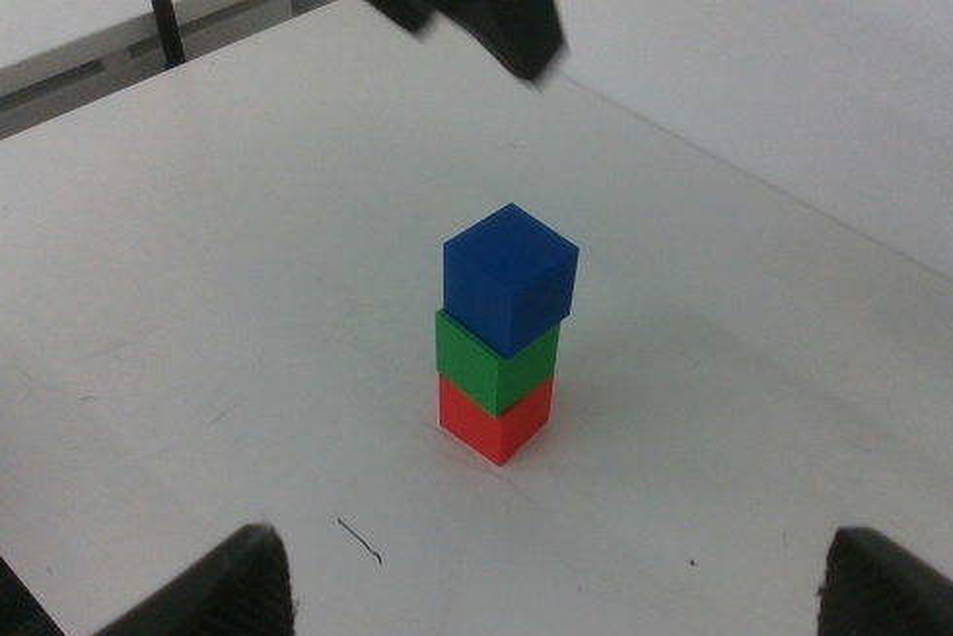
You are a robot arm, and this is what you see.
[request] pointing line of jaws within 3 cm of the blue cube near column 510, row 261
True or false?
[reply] false
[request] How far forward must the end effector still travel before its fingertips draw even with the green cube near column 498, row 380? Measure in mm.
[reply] 343 mm
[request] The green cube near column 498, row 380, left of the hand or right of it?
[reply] left
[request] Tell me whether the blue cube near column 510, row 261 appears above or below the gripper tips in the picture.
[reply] above
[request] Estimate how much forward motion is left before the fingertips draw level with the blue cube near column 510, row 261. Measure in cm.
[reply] 32.3 cm
